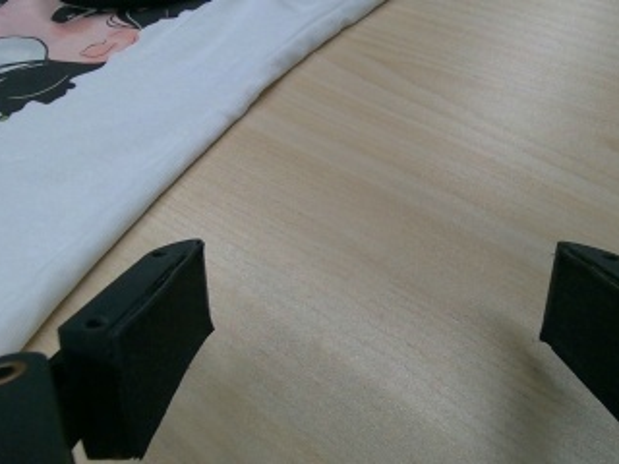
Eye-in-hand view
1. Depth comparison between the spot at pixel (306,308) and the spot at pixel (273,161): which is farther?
spot at pixel (273,161)
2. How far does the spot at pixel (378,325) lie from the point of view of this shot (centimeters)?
11.5
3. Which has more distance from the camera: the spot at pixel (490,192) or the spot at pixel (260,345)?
spot at pixel (490,192)
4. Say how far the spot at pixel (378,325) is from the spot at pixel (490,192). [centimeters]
6.1
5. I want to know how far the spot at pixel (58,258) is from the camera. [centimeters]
13.2
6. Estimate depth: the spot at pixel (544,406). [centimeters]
9.9
